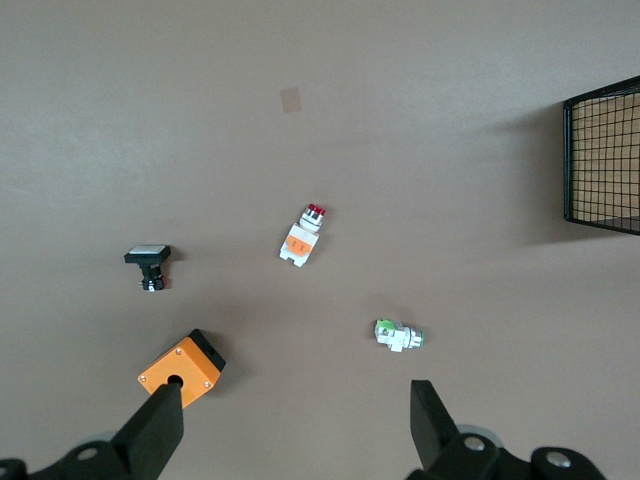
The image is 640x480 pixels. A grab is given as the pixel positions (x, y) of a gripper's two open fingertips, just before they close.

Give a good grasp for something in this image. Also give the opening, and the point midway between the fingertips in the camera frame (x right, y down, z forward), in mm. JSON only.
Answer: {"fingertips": [[134, 239], [168, 294]], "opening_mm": 88, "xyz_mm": [-238, 32, 538]}

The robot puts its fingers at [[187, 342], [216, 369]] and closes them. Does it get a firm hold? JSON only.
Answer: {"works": false, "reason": "too_narrow"}

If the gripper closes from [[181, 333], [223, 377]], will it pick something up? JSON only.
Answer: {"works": true}

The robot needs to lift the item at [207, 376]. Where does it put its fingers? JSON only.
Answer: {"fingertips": [[183, 383], [213, 346]]}

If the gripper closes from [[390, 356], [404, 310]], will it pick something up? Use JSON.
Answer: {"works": true}

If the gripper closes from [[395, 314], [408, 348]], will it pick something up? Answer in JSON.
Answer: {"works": true}

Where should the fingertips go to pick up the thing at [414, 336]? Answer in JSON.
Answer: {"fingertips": [[369, 324], [424, 342]]}

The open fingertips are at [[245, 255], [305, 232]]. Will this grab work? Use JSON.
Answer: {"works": false, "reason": "finger_hits_object"}

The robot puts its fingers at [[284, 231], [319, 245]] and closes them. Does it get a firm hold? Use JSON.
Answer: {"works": true}

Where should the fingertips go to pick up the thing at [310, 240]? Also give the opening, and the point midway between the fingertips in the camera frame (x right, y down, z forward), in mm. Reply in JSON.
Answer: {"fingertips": [[285, 223], [323, 243]], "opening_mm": 57, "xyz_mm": [-25, -14, 526]}

